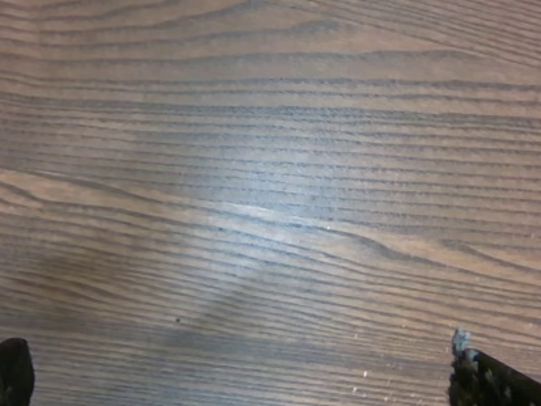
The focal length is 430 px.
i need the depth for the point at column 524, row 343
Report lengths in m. 0.270
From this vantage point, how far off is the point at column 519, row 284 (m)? 0.272
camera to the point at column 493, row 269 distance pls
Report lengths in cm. 26.9
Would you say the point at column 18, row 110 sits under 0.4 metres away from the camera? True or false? True
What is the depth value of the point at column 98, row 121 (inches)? 9.0
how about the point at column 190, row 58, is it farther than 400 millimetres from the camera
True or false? False
